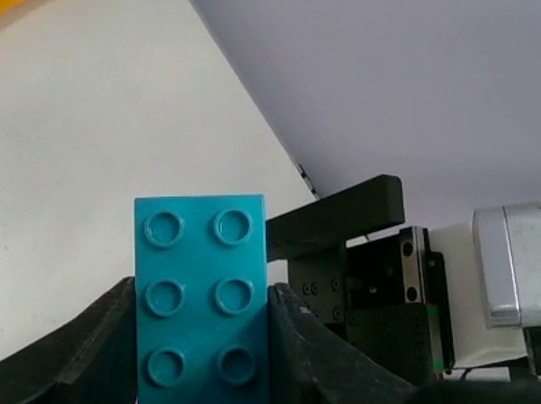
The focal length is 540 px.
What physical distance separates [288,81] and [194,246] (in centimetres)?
62.5

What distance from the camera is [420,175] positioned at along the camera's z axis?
74.9 centimetres

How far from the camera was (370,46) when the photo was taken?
66.6cm

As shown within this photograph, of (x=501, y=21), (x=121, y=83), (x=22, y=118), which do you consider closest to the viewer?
(x=22, y=118)

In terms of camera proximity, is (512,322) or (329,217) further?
(329,217)

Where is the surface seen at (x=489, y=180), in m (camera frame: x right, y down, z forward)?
(0.280, -0.027, 0.719)

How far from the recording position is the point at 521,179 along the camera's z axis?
703 millimetres

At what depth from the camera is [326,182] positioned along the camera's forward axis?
806 mm

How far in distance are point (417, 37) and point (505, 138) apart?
164 millimetres

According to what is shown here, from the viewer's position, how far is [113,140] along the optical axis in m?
0.504

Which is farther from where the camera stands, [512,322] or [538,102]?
[538,102]

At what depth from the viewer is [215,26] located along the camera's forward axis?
714 millimetres

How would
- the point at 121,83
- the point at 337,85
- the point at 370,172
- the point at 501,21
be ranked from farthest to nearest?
1. the point at 370,172
2. the point at 337,85
3. the point at 501,21
4. the point at 121,83

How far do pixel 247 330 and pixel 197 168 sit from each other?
0.473 metres

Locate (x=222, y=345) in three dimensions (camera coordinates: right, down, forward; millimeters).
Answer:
(-11, 34, 125)

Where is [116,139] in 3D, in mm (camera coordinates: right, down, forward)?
(-148, -60, 507)

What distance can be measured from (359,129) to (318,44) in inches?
5.01

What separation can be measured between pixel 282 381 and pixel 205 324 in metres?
0.033

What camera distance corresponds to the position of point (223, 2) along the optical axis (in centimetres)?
69.2

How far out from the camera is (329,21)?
66.4 centimetres

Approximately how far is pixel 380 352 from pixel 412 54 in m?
0.493

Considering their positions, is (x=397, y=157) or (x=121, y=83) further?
(x=397, y=157)

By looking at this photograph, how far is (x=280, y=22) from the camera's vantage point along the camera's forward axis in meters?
0.685
